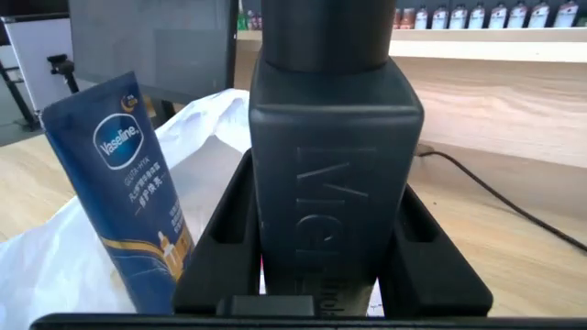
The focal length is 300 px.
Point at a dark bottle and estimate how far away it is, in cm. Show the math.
Location: (337, 113)
Edges: (253, 158), (411, 158)
Size in the image = 411 - 253 = 158 px
True size ≈ 3.2 cm
Distance = focal length × true size / size in the image = 300 × 3.2 / 158 = 6.1 cm
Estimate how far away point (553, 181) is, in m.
0.39
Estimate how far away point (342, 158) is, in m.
0.06
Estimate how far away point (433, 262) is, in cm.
7.2
